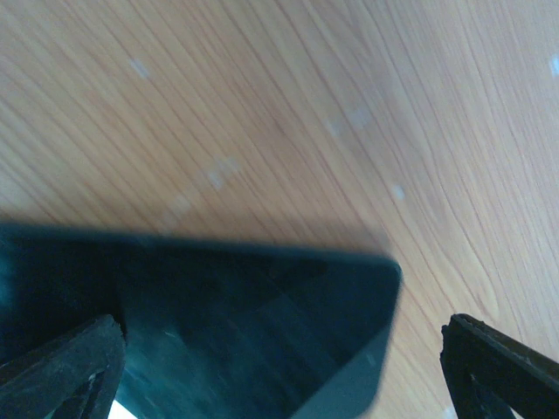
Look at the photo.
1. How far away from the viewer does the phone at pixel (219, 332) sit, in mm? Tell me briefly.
Roughly 119 mm.
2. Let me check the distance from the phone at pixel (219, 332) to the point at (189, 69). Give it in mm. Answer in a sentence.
It's about 86 mm.
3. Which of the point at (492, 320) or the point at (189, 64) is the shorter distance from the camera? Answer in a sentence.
The closer one is the point at (189, 64).
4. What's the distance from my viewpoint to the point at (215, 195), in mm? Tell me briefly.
Roughly 111 mm from the viewpoint.
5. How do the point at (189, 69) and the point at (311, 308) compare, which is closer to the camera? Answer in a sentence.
I'd say the point at (189, 69).
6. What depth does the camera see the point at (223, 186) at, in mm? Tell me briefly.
Depth: 111 mm.
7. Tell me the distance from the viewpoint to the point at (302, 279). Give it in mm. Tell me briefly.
129 mm from the camera.
